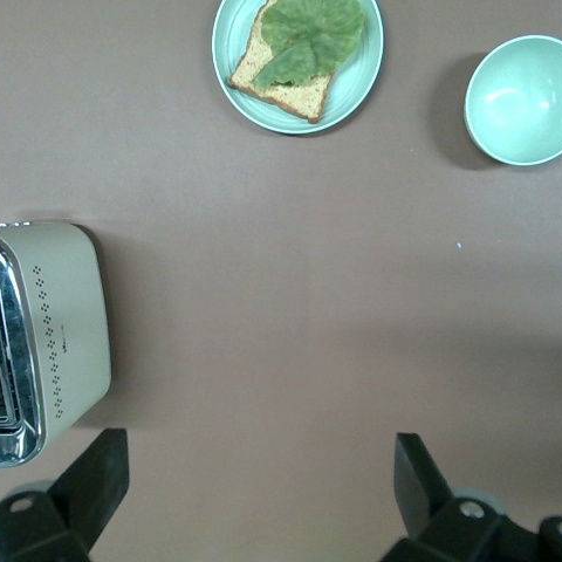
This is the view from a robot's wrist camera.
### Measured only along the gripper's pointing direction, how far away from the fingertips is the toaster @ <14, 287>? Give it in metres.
0.282 m.

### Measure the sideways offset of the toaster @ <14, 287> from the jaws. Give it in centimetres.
Left by 26.1 cm.

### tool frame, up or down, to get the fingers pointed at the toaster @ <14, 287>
Up.

